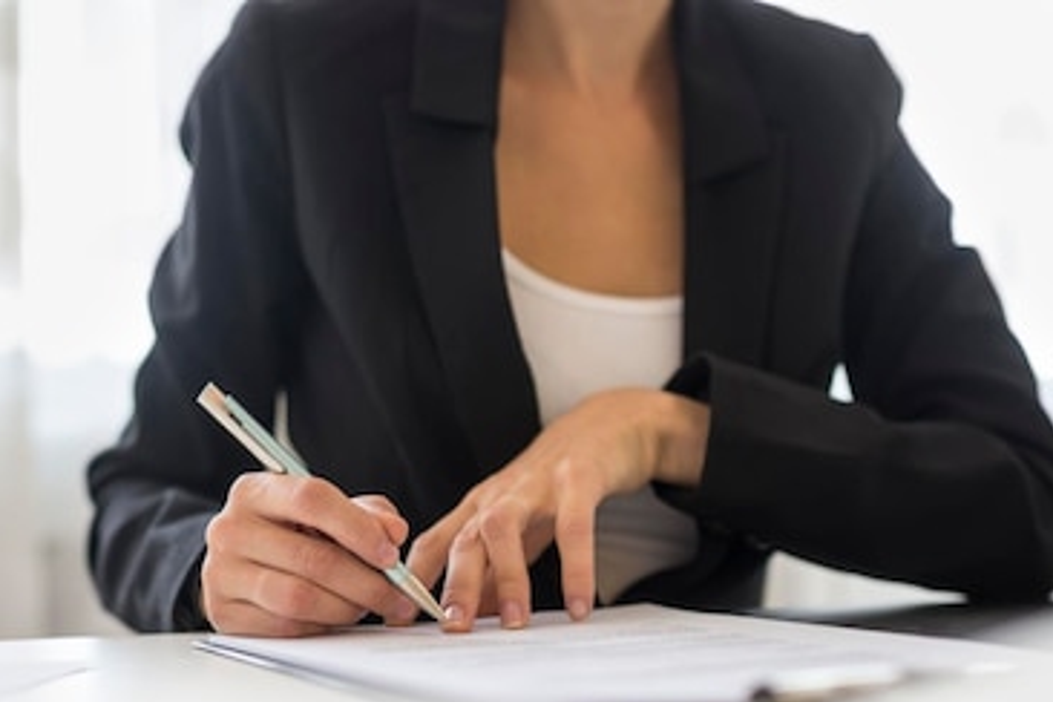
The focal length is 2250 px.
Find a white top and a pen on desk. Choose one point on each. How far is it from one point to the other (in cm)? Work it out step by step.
White top: at (591, 366), depth ≈ 121.7 cm
Pen on desk: at (297, 467), depth ≈ 89.7 cm
Offset in the image plane ≈ 15.5 cm
Depth offset = 121.7 − 89.7 = 32.0 cm
Distance = √(offset in the image plane² + depth offset²) = √(15.5² + 32.0²) = 35.6 cm
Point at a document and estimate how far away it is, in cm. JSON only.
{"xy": [625, 663], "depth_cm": 77.9}
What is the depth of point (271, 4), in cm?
120.7
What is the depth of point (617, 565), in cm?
119.6
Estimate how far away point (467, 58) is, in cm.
117.3
